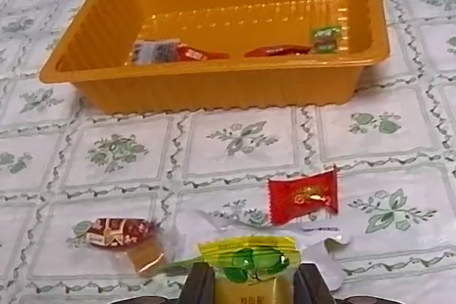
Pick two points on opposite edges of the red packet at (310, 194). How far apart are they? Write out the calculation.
Real size ~ 4.4 cm
Edge pixels: (269, 203), (336, 190)
Size in pixels = sqrt((336 - 269)**2 + (203 - 190)**2) = 68 px
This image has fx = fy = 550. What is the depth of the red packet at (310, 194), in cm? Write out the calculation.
Depth = focal length * real size / size in pixels = 550 * 4.4 / 68 = 35.6 cm
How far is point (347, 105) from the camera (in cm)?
43.1
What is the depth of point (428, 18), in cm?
50.0
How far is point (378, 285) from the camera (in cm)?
30.3
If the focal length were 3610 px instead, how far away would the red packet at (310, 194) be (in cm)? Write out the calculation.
Depth = focal length * real size / size in pixels = 3610 * 4.4 / 68 = 233.6 cm
